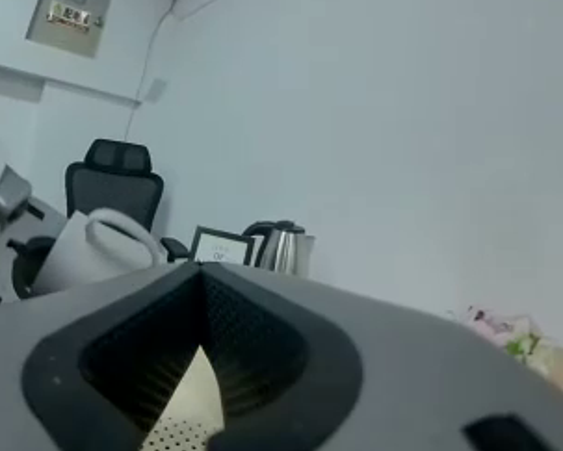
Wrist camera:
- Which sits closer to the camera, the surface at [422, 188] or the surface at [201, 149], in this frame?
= surface at [422, 188]
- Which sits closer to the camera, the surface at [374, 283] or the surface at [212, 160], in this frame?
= surface at [374, 283]
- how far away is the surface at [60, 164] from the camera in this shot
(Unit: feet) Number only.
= 4.4
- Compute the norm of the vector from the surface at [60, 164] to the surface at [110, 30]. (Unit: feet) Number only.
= 3.1
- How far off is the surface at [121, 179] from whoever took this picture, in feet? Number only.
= 4.3
